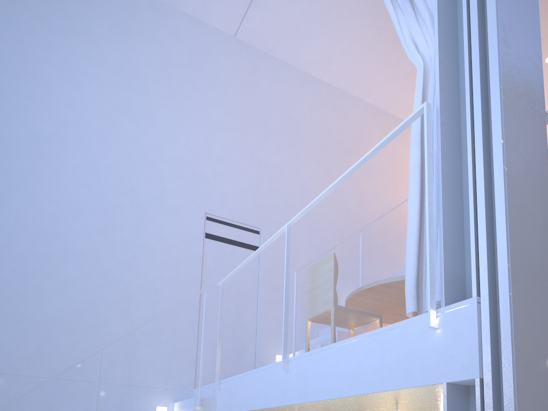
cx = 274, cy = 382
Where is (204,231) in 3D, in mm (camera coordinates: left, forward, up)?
(417, 2632, 903)

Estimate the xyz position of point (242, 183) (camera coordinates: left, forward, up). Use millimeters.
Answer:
(198, 2783, 1259)

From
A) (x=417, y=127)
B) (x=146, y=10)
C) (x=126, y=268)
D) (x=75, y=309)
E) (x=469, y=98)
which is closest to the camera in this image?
(x=469, y=98)

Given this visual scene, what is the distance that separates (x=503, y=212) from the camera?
0.84 meters

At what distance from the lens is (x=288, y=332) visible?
2.81 metres

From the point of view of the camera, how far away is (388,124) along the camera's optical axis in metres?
3.47

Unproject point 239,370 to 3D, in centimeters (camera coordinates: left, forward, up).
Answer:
(21, 263, 7)

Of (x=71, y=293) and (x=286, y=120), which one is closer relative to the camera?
(x=71, y=293)

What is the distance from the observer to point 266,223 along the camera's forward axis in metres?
2.83

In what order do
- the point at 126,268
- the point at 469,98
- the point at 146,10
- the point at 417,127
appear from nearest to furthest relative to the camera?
the point at 469,98, the point at 417,127, the point at 126,268, the point at 146,10

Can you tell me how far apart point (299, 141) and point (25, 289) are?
2.04 m

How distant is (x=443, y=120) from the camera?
3.34ft

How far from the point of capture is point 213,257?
8.65ft

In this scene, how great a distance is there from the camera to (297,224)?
294 centimetres

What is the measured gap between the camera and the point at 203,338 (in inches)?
83.6

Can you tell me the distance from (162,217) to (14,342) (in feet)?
3.44

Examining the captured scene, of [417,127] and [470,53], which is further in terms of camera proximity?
[417,127]

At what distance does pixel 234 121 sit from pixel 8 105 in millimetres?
1263

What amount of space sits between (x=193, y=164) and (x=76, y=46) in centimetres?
82

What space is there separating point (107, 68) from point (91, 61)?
81mm

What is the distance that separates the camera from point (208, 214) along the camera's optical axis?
265 centimetres

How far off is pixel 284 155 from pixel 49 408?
218 centimetres
